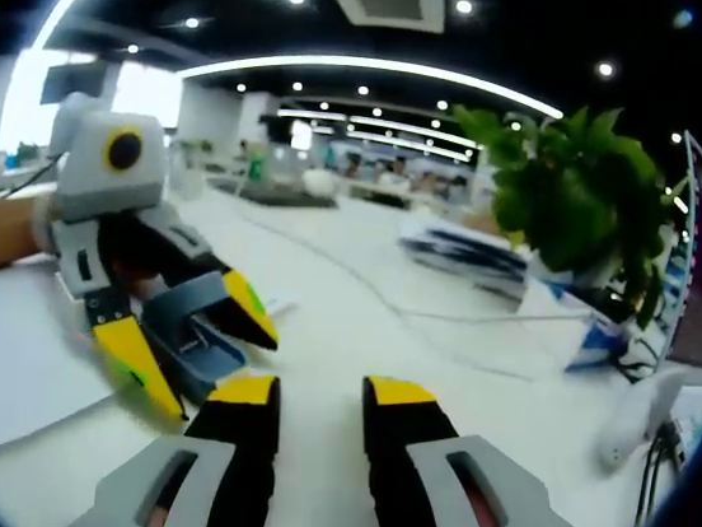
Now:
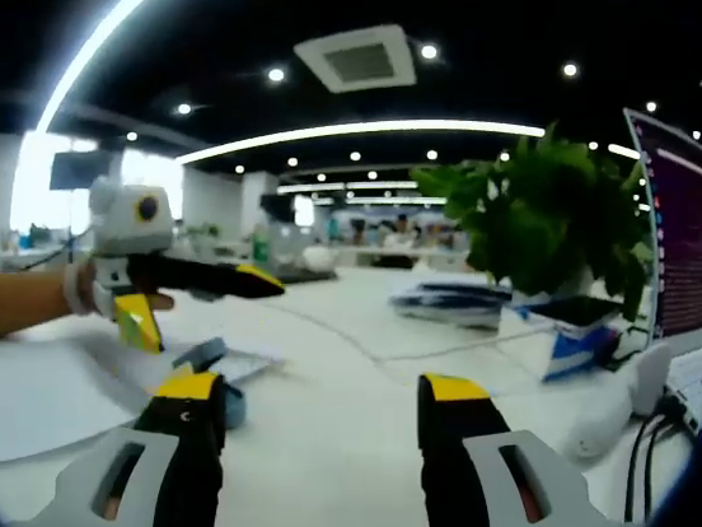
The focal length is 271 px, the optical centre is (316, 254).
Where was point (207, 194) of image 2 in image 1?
[205, 109]
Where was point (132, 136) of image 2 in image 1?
[133, 49]
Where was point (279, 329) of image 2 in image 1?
[279, 256]
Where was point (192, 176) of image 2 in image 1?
[191, 90]
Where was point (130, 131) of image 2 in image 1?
[131, 44]
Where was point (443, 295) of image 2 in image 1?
[457, 248]
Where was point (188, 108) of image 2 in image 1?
[196, 23]
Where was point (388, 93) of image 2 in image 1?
[411, 36]
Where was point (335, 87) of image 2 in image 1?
[356, 19]
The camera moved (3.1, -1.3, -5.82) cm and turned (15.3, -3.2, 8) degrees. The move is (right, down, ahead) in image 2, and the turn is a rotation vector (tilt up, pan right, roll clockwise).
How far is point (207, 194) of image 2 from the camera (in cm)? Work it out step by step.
In image 1: (205, 109)
Lens distortion: too large to triangulate
Estimated depth ≈ 555.3 cm
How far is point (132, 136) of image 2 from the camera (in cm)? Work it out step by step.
In image 1: (133, 49)
Lens distortion: too large to triangulate
Estimated depth ≈ 352.5 cm
